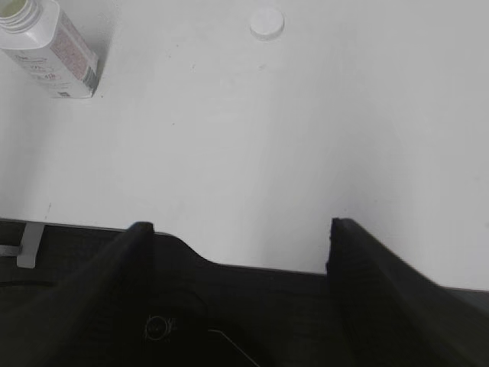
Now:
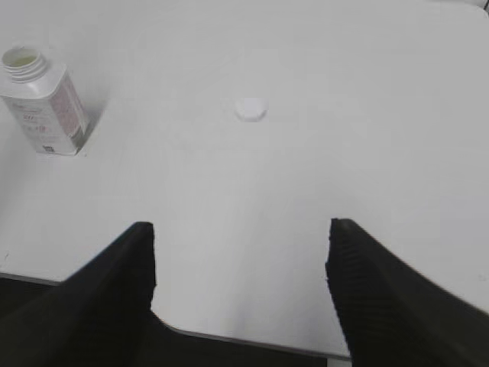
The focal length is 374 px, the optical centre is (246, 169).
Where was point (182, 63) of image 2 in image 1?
out of view
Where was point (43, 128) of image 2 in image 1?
[53, 75]
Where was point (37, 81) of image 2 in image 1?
[33, 28]
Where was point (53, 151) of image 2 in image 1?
[69, 96]
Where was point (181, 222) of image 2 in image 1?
[206, 162]
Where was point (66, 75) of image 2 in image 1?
[62, 14]
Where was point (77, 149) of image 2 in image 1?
[92, 91]
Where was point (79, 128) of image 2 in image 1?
[89, 68]
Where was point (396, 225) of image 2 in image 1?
[430, 147]
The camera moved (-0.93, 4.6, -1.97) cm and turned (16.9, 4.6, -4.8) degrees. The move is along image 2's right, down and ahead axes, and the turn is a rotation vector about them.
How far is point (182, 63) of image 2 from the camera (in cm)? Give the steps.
Match in image 1: out of view, so can't triangulate
Estimated depth ≈ 55.8 cm
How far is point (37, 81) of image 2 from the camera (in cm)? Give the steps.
Match in image 1: (33, 28)
Lens distortion: small
Without the rotation = (33, 28) rotated by (-16.9, -4.6, 4.8) degrees = (16, 123)
Shift in y = 123 - 81 = 42 px
Pixels from centre = 123 - 169 = -46 px
Depth = (focal length · move down - pixels from centre · move ahead) / shift = (374 · 4.6 - (-46) · (-1.97)) / 42 = (1720.4 - 90.62) / 42 = 1629.78 / 42 = 38.8 cm
